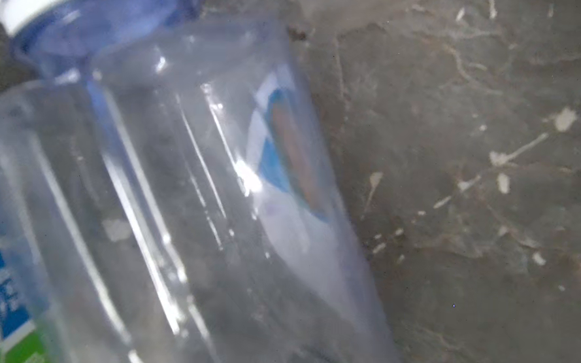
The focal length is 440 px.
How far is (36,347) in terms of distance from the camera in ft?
0.30

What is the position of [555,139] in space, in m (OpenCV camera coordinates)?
(0.065, -0.010, 0.107)

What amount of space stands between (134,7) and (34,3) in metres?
0.01

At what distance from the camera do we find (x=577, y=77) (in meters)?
0.10

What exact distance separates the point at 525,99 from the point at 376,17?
0.134 feet

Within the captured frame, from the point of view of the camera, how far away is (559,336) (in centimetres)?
11.4

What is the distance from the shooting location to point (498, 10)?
102 millimetres

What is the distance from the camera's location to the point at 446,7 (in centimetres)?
10.2

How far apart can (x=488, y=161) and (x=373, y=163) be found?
29 mm

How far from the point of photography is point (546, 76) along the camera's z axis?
10.4 centimetres

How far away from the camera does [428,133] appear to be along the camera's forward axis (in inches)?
4.20

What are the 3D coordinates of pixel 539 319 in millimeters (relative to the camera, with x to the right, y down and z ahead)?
(65, 34, 114)

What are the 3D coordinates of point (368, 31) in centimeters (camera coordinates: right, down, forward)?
(1.8, -3.3, 10.3)

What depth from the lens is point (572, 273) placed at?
0.366 ft

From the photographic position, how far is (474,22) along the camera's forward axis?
0.337 ft

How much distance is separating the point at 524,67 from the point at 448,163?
0.092 ft
